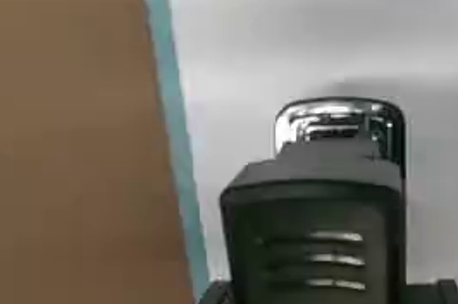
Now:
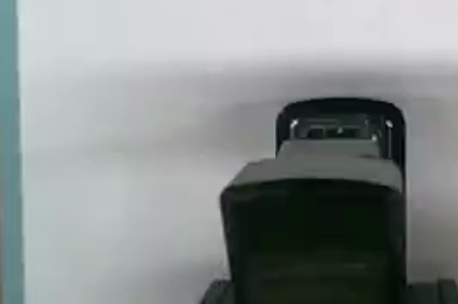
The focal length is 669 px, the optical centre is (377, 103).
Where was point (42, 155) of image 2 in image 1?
[195, 53]
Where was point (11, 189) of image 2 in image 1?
[172, 84]
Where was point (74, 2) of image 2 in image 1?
out of view
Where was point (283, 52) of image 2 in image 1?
out of view
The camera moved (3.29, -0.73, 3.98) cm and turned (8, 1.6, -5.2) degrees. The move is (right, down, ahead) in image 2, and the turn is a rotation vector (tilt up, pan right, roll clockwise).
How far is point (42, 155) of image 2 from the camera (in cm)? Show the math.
In image 1: (195, 53)
Lens distortion: small
Corrected for the turn = (195, 53) rotated by (-8, -1.6, 5.2) degrees = (176, 129)
Disparity in x = 176 - 42 = 134 px
Pixels from centre = 176 - 377 = -201 px
Depth = (focal length × move right - pixels from centre × move ahead) / disparity = (669 × 3.29 - (-201) × 3.98) / 134 = (2201.01 - (-799.98)) / 134 = 3000.99 / 134 = 22.4 cm
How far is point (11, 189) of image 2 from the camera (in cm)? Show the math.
In image 1: (172, 84)
Lens distortion: small
Corrected for the turn = (172, 84) rotated by (-8, -1.6, 5.2) degrees = (149, 158)
Disparity in x = 149 - 11 = 138 px
Pixels from centre = 149 - 377 = -228 px
Depth = (focal length × move right - pixels from centre × move ahead) / disparity = (669 × 3.29 - (-228) × 3.98) / 138 = (2201.01 - (-907.44)) / 138 = 3108.45 / 138 = 22.5 cm
